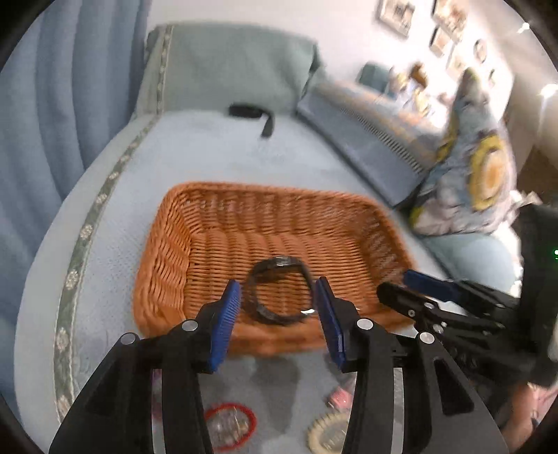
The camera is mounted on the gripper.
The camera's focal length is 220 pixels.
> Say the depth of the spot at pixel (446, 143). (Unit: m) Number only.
0.309
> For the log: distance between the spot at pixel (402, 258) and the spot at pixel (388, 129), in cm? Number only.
42.7
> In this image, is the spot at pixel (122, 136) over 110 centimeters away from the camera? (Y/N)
N.
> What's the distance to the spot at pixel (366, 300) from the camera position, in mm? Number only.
237
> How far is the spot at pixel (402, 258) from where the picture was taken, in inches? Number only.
9.2
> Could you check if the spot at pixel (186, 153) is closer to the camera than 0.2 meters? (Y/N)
N.
